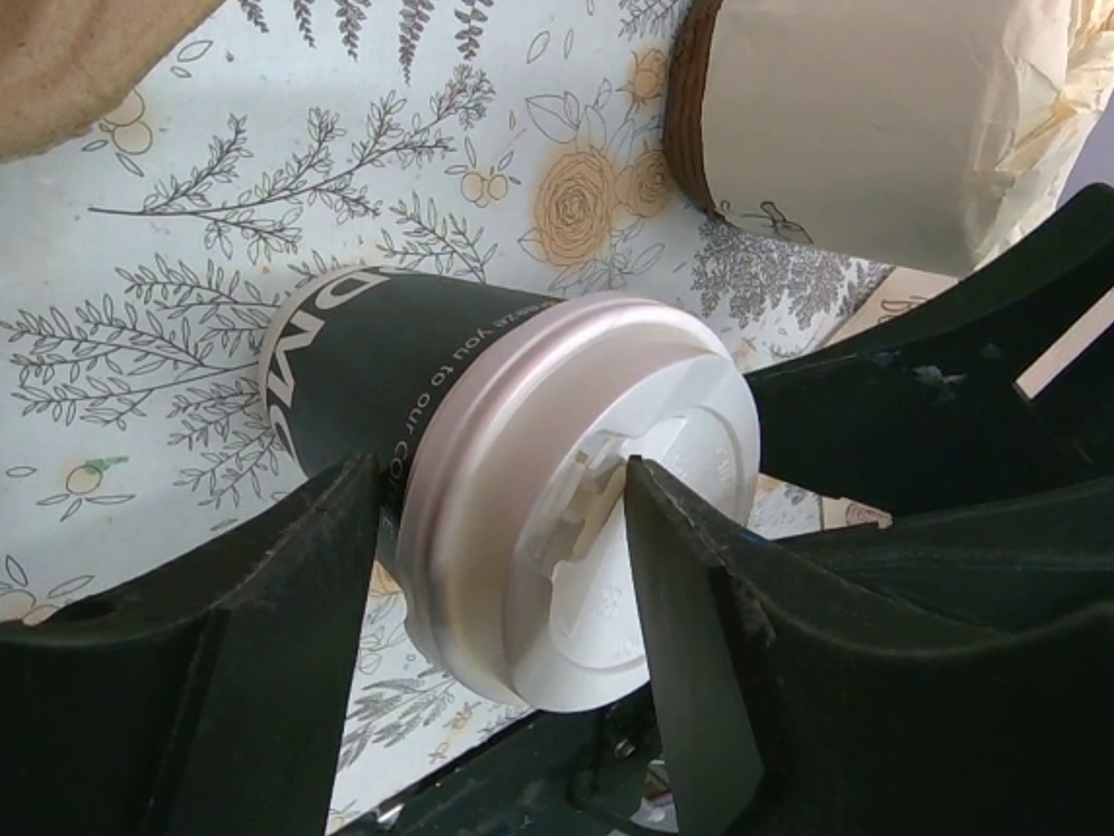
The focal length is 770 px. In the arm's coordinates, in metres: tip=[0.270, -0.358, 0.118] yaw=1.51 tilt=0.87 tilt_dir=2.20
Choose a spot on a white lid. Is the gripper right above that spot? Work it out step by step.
White lid: at (512, 545)
Where the gripper would land: (500, 474)
Error right in the picture ≈ -0.013 m
Error up in the picture ≈ -0.002 m
Picture right, in the arm's axes = (cos(yaw), sin(yaw)) = (cos(1.51), sin(1.51)) = (0.061, 0.998)
Picture up, in the arm's axes = (-sin(yaw), cos(yaw)) = (-0.998, 0.061)
Move = error right × picture right + error up × picture up = -0.013 × (0.061, 0.998) + (-0.002) × (-0.998, 0.061) = (0.001, -0.013) m
Goal = tip + move = (0.270, -0.358) + (0.001, -0.013) = (0.271, -0.371) m
Length of the move = √(0.001² + (-0.013)²) = 0.013 m
Lined up (within 0.02 m)? 0.013 < 0.02, so yes
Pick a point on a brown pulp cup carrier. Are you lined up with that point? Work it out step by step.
Brown pulp cup carrier: at (37, 10)
Where the gripper would land: (500, 474)
Error right in the picture ≈ -0.058 m
Error up in the picture ≈ 0.082 m
Picture right, in the arm's axes = (cos(yaw), sin(yaw)) = (cos(1.51), sin(1.51)) = (0.061, 0.998)
Picture up, in the arm's axes = (-sin(yaw), cos(yaw)) = (-0.998, 0.061)
Move = error right × picture right + error up × picture up = -0.058 × (0.061, 0.998) + 0.082 × (-0.998, 0.061) = (-0.085, -0.053) m
Goal = tip + move = (0.270, -0.358) + (-0.085, -0.053) = (0.185, -0.411) m
Length of the move = √((-0.085)² + (-0.053)²) = 0.100 m
Lined up (within 0.02 m)? 0.100 ≥ 0.02, so no
